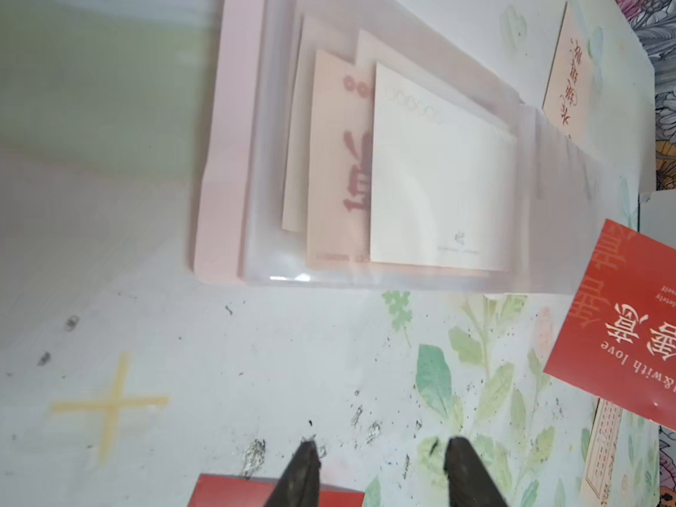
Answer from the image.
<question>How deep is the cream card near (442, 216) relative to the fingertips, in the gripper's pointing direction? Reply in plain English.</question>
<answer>Depth-wise, along the approach, the cream card near (442, 216) lies in front of the fingers by 14.7 cm.</answer>
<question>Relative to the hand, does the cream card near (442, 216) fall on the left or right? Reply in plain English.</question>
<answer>Relative to the gripper, the cream card near (442, 216) is on the right.</answer>
